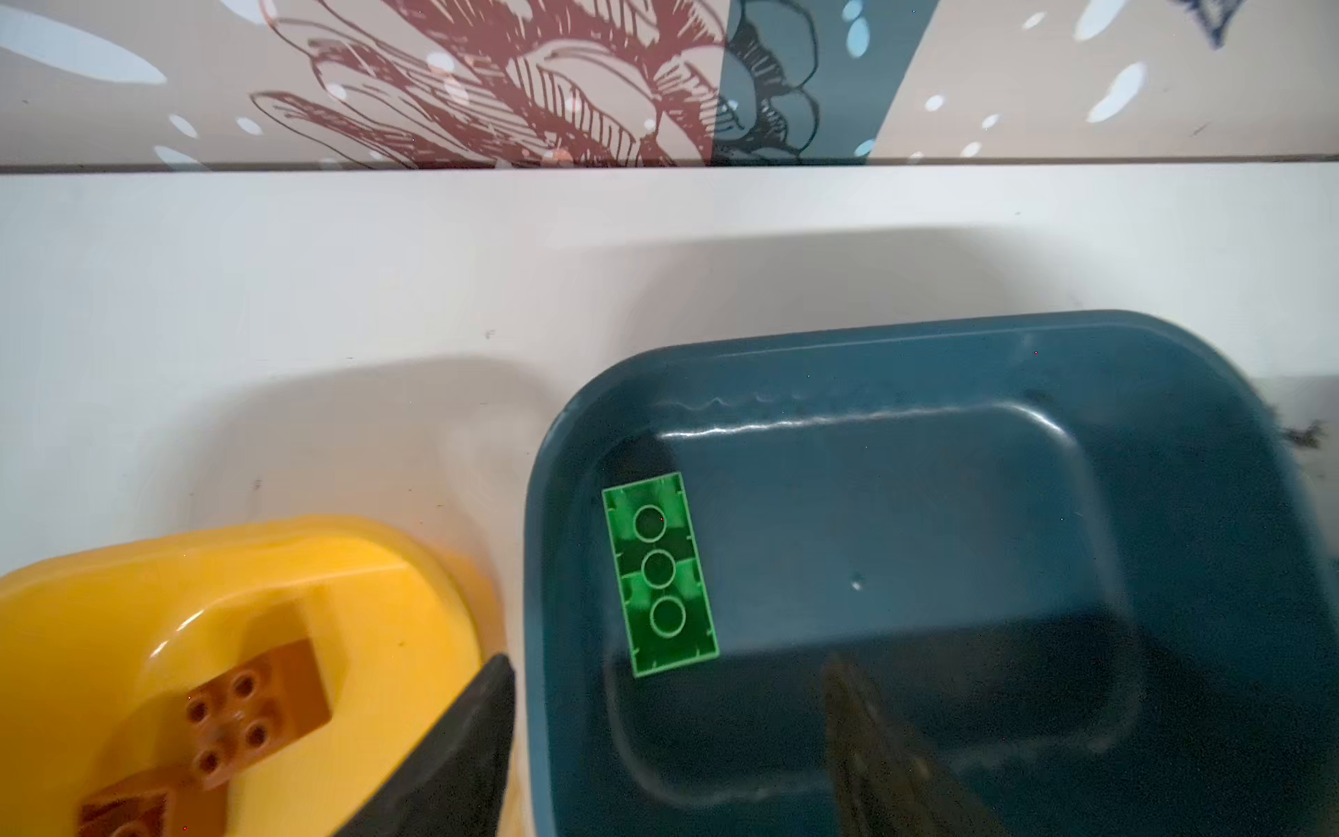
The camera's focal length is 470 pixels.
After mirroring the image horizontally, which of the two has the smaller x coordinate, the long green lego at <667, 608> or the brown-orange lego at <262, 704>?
the long green lego
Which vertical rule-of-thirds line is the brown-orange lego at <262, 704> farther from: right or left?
right
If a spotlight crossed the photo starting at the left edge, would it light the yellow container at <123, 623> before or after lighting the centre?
before
